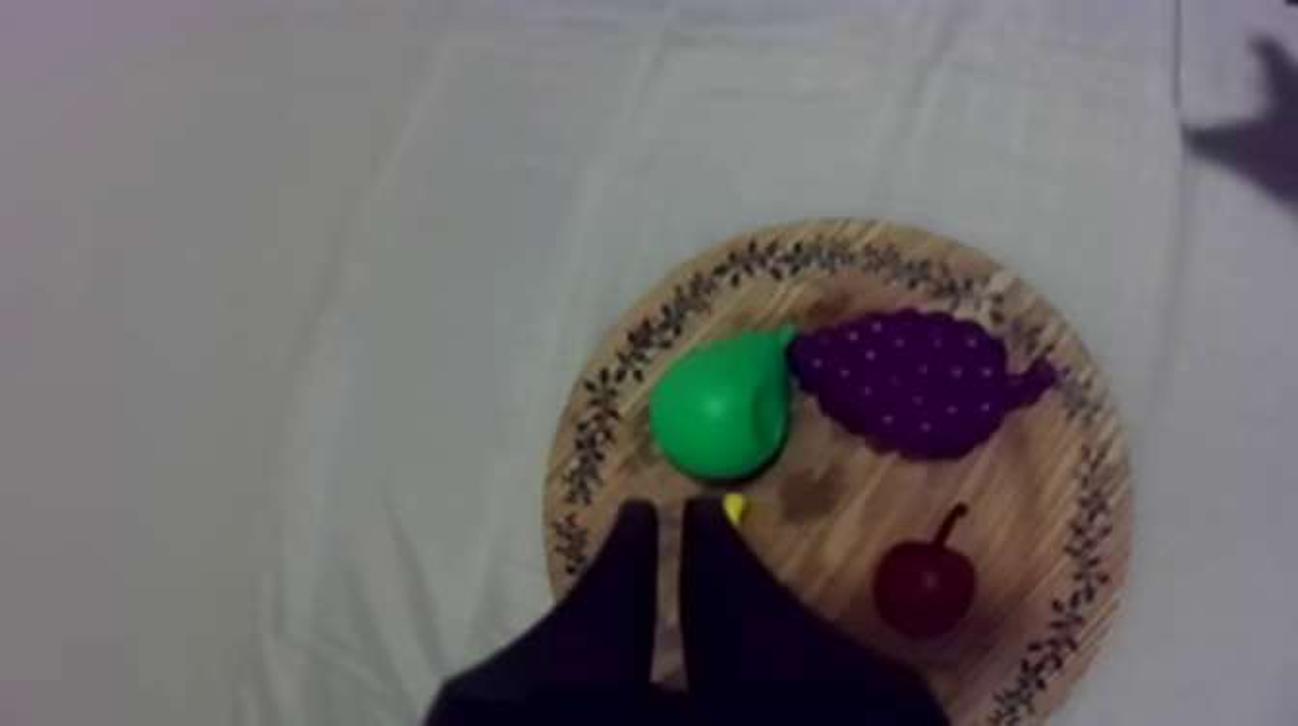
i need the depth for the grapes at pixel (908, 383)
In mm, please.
about 340 millimetres
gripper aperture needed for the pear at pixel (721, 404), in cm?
about 7.1 centimetres
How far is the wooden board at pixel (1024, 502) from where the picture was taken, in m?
about 0.349 metres
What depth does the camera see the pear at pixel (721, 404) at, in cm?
about 36.3 centimetres
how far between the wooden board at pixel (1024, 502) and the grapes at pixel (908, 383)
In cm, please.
about 9.6 centimetres
